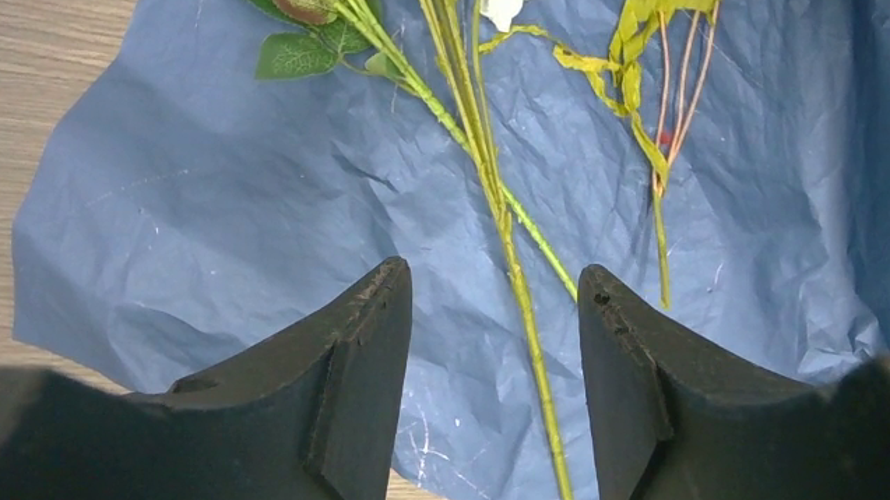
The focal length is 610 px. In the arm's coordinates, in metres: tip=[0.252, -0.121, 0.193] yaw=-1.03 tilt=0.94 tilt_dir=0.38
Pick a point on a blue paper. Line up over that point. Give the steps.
Blue paper: at (882, 193)
Where the gripper would land: (426, 254)
Gap right in the picture ≈ 0.238 m
Gap up in the picture ≈ 0.031 m
Picture right, in the arm's axes = (cos(yaw), sin(yaw)) = (cos(-1.03), sin(-1.03)) = (0.515, -0.857)
Picture up, in the arm's axes = (-sin(yaw), cos(yaw)) = (0.857, 0.515)
Move = gap right × picture right + gap up × picture up = 0.238 × (0.515, -0.857) + 0.031 × (0.857, 0.515) = (0.149, -0.188) m
Goal = tip + move = (0.252, -0.121) + (0.149, -0.188) = (0.401, -0.309) m
Distance to move = √(0.149² + (-0.188)²) = 0.240 m
Lined up before the move (within 0.02 m)? 0.240 ≥ 0.02, so no
